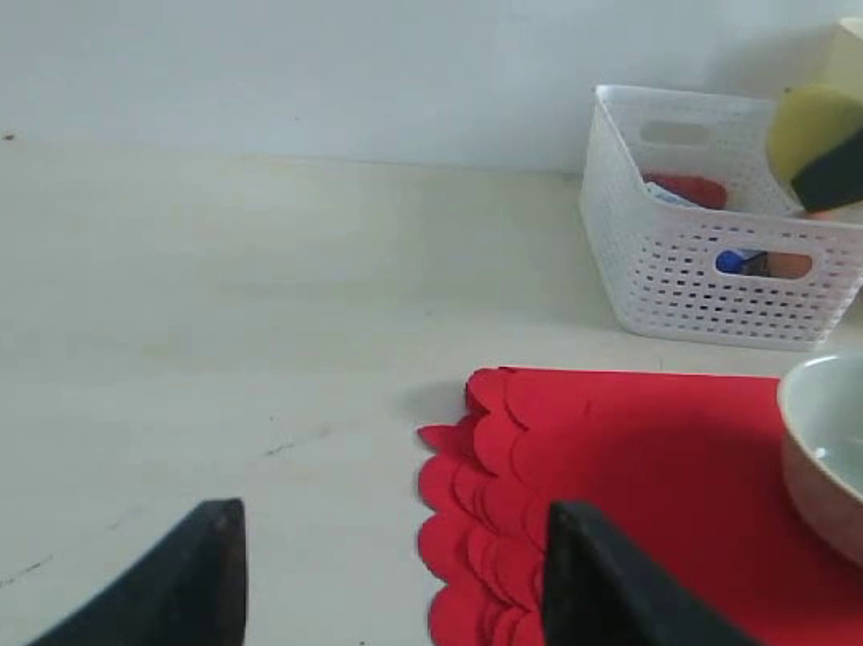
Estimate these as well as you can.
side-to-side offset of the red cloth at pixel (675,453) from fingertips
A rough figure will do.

Best guess: 5 inches to the right.

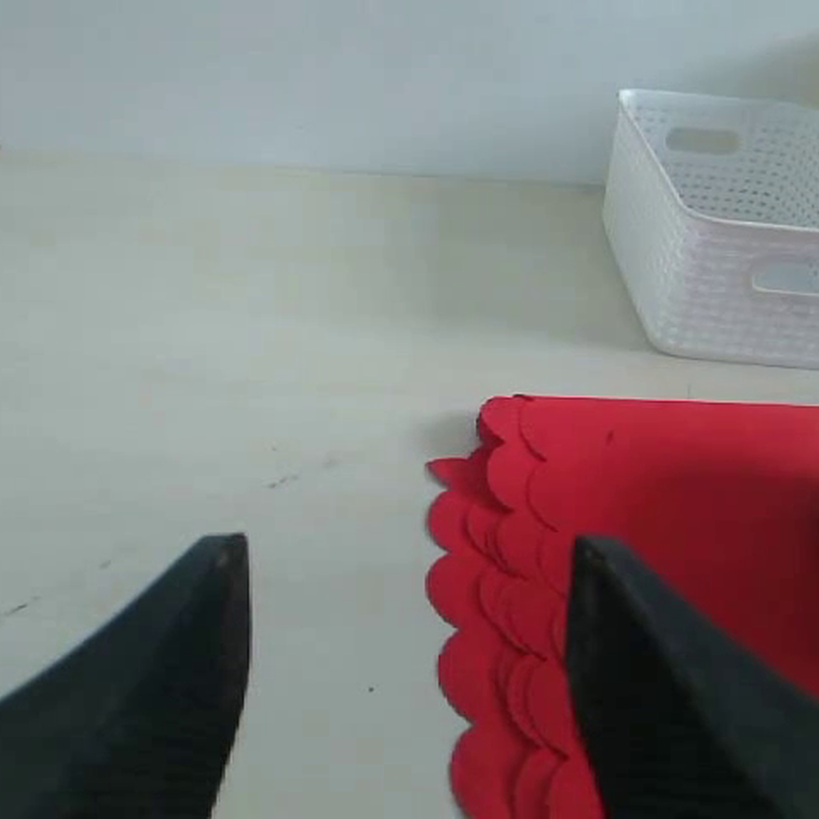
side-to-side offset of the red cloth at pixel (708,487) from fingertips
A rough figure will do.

Best guess: 5 inches to the right.

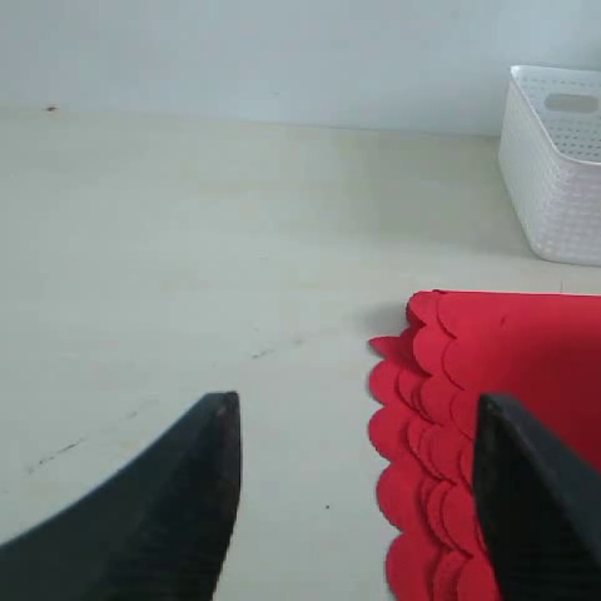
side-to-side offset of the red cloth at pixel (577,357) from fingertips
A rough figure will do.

Best guess: 5 inches to the right.

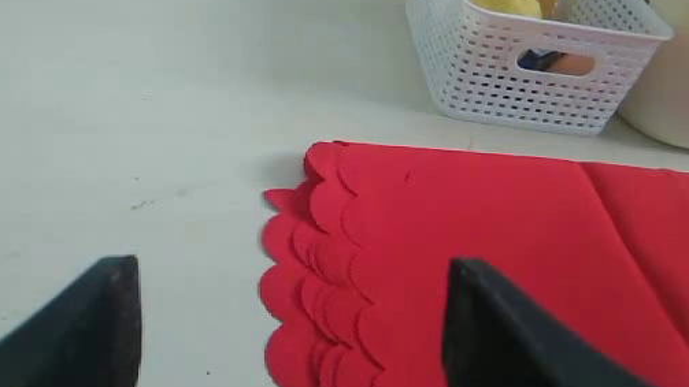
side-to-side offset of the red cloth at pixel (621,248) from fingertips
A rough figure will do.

Best guess: 7 inches to the right.

